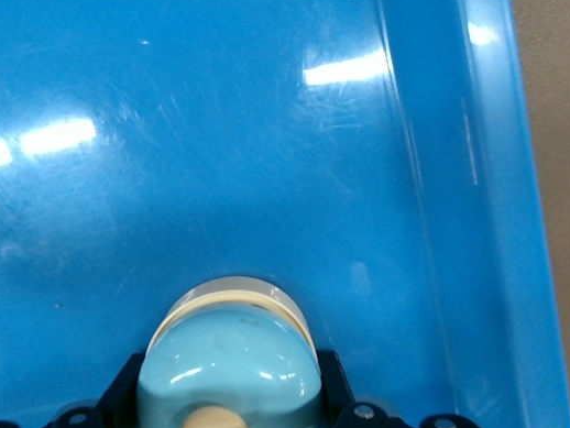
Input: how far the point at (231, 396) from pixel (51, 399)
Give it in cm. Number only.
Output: 8.6
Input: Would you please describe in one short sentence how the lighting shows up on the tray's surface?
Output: Bright white reflections from lights overhead show on the shiny surface.
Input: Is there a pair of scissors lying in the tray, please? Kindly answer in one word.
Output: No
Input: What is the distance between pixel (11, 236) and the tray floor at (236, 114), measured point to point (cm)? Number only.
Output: 9.0
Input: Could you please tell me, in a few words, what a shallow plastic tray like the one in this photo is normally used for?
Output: Holding or carrying items
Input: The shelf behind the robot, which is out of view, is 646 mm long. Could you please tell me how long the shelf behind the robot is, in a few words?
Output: 646 mm
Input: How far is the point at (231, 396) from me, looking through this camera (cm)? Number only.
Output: 11.3
